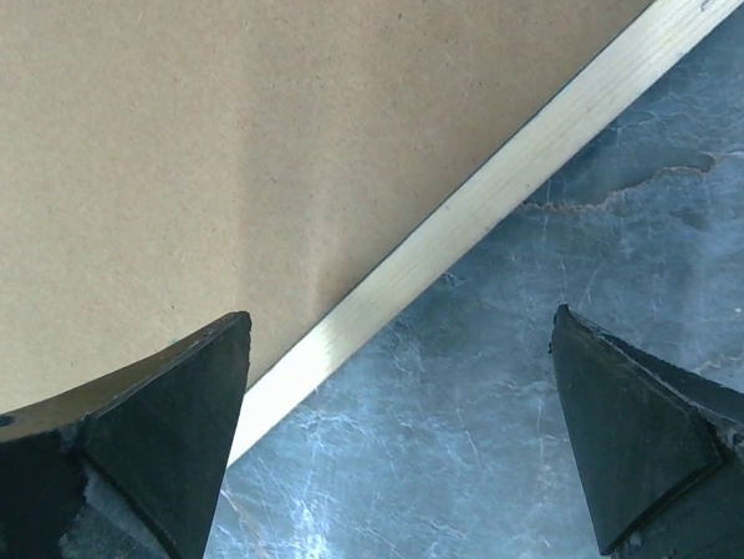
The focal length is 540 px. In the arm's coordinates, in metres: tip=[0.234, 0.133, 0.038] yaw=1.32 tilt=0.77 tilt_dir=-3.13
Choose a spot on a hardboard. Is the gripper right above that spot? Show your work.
Hardboard: pixel (182, 132)
Where the gripper would land: (422, 299)
Offset right in the image: about -0.082 m
Offset up in the image: about 0.054 m
Image right, in the arm's axes = (cos(yaw), sin(yaw)) = (cos(1.32), sin(1.32)) = (0.248, 0.969)
Image up, in the arm's axes = (-sin(yaw), cos(yaw)) = (-0.969, 0.248)
Move = offset right * image right + offset up * image up = -0.082 * (0.248, 0.969) + 0.054 * (-0.969, 0.248) = (-0.073, -0.066) m
New position = tip + move = (0.234, 0.133) + (-0.073, -0.066) = (0.161, 0.067) m
Length of the move = sqrt((-0.073)^2 + (-0.066)^2) = 0.098 m
Lined up (within 0.02 m)? 0.098 >= 0.02, so no
